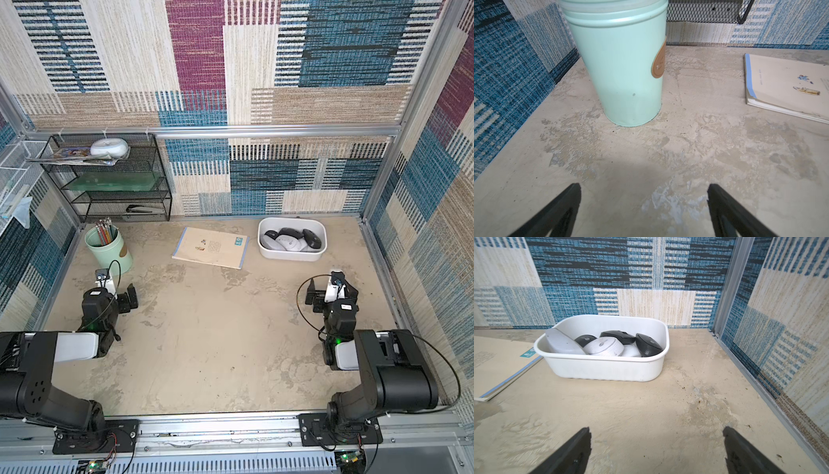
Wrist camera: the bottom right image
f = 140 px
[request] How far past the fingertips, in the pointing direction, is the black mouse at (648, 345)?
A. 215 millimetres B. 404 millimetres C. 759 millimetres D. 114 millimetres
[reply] A
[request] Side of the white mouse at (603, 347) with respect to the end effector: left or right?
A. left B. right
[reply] A
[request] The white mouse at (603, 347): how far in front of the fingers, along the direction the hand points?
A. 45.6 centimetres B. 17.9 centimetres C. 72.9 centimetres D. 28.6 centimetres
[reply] B
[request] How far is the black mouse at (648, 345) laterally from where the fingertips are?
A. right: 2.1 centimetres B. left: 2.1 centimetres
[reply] B
